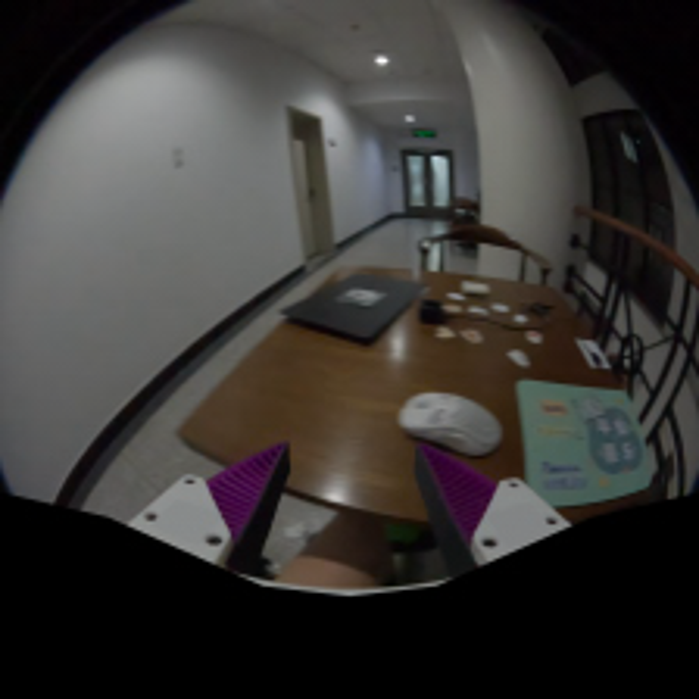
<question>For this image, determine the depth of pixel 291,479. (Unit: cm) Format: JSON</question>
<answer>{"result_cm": 26.7}</answer>
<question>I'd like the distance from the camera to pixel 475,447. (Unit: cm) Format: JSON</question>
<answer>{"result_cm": 26.5}</answer>
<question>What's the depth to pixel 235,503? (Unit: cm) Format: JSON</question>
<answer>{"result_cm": 8.8}</answer>
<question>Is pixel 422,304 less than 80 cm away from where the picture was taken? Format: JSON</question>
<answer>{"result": true}</answer>
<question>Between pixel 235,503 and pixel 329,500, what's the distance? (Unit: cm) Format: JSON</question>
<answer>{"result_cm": 18.4}</answer>
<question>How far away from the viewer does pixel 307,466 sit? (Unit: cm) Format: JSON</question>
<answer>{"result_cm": 27.9}</answer>
